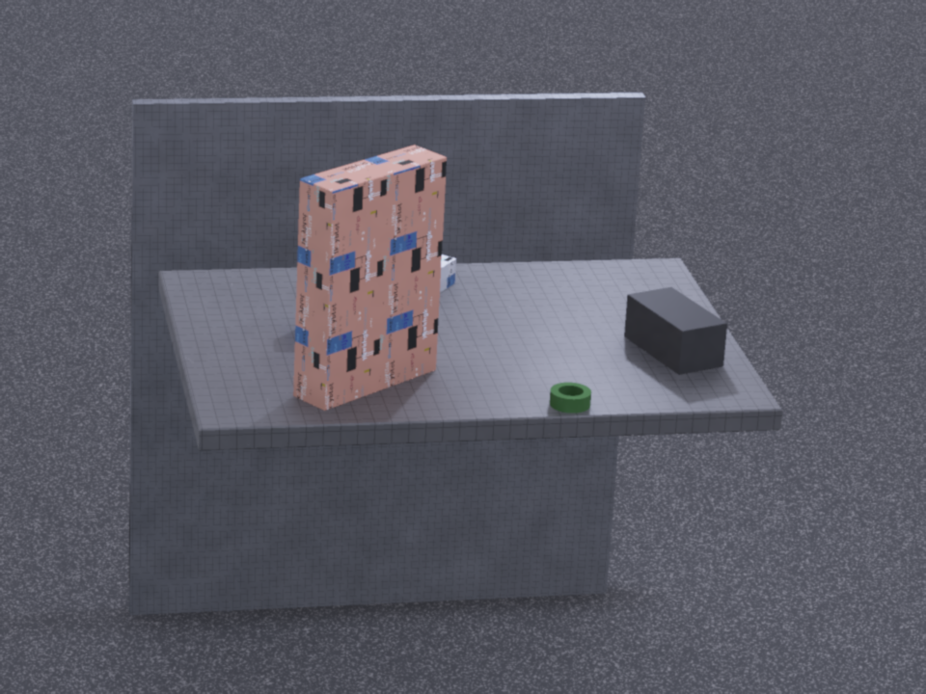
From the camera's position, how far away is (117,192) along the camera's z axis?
631.9cm

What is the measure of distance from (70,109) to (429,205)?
317.7 centimetres

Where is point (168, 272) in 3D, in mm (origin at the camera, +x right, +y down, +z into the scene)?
(-401, -102, 4108)

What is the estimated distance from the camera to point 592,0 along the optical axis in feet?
25.459

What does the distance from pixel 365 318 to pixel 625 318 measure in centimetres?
41.8

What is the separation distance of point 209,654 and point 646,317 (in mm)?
1013

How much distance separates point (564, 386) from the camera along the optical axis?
3780mm

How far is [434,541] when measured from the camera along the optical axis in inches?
184.85

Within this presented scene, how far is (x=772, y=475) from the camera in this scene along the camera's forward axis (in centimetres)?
521.8

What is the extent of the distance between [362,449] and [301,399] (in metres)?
0.868

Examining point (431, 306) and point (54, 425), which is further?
point (54, 425)

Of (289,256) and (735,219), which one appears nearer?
(289,256)

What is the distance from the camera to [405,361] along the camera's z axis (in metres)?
3.802

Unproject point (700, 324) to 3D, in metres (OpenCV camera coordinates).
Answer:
(0.305, -0.029, 3.875)

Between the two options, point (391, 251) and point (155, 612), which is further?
point (155, 612)

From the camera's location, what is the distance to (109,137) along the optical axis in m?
6.627

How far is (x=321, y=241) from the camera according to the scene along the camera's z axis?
3642mm
